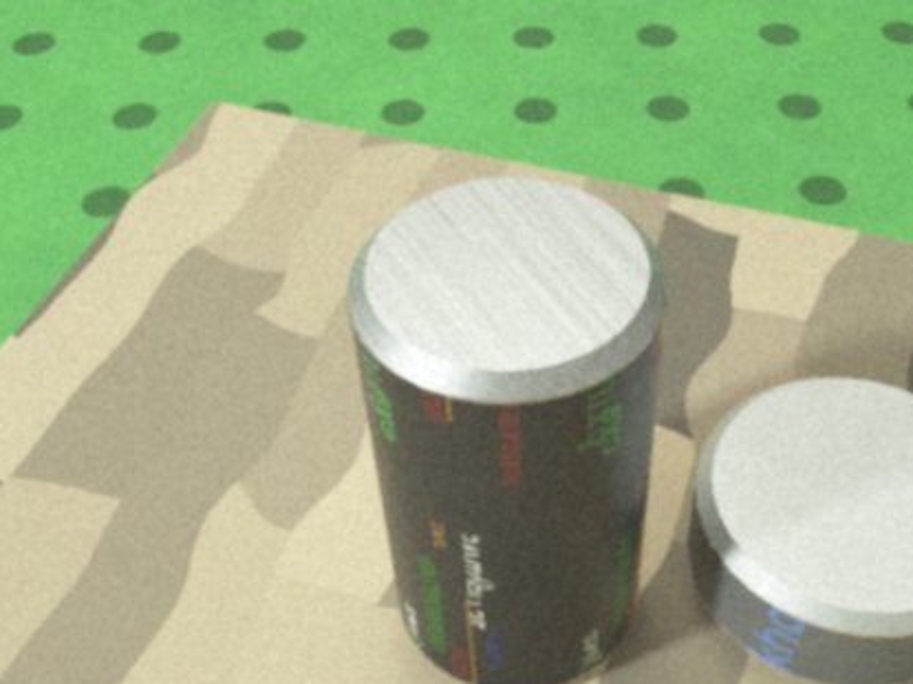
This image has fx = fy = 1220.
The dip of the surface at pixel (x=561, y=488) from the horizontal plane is 90 degrees.
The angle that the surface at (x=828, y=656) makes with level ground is 90 degrees.
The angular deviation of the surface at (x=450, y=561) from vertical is 0 degrees.
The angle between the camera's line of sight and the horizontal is 46 degrees.
